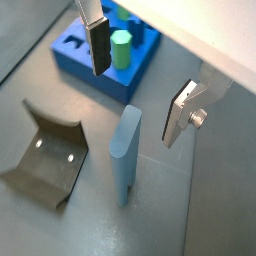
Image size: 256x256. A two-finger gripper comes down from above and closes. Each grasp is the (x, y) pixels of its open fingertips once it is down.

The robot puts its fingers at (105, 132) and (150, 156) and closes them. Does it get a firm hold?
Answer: Yes

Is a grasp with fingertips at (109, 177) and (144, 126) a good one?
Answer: Yes

